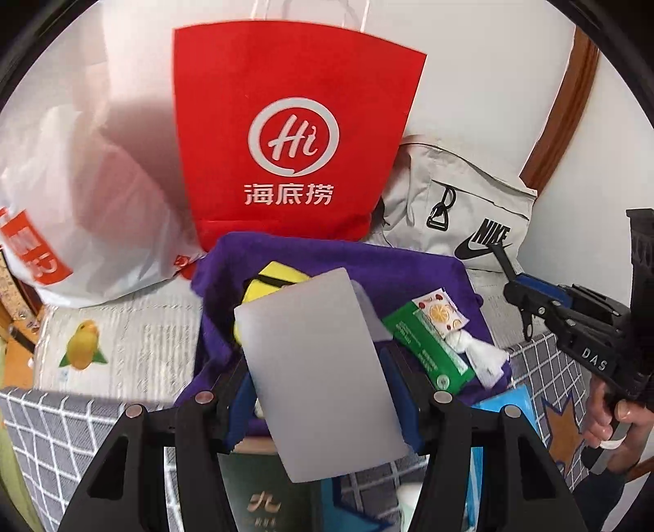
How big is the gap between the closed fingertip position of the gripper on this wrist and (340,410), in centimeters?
4.8

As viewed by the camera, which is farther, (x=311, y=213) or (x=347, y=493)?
(x=311, y=213)

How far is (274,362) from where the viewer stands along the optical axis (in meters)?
0.09

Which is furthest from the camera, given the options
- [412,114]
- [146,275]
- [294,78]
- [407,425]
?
[412,114]

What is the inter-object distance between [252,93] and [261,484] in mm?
295

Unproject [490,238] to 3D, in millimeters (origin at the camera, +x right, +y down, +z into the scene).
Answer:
(267, -72, 330)

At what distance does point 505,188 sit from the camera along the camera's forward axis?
0.31 m

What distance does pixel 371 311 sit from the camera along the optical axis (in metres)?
0.28

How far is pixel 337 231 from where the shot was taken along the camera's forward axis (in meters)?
0.32

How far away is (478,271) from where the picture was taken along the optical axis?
39.1cm

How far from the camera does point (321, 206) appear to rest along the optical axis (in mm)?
279

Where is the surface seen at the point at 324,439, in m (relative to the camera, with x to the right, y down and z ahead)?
(0.001, 0.059, 0.082)

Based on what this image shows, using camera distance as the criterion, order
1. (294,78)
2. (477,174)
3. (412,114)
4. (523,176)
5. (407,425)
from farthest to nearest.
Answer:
(523,176), (412,114), (477,174), (294,78), (407,425)

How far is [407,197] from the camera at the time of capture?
1.040ft

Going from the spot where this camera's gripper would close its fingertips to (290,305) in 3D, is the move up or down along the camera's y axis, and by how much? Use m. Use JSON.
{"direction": "up", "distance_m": 0.026}

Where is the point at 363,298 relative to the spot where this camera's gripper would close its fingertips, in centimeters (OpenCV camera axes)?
(4.6, -1.8, 15.5)

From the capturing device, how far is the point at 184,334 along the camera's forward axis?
0.24 metres

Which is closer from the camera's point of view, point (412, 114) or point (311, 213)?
point (311, 213)

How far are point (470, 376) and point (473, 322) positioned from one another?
7.7cm

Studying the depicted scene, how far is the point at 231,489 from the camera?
116 millimetres

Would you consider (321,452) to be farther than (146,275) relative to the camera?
No

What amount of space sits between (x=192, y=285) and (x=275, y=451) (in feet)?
0.58

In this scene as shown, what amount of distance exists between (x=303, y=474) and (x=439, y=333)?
253mm

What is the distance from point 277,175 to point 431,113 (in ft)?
0.98

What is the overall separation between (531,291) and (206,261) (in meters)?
0.32

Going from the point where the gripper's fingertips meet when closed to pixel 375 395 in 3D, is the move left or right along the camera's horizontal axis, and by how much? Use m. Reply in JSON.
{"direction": "right", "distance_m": 0.019}

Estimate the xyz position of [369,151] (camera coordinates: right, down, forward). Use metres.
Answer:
(0.048, -0.137, 0.231)
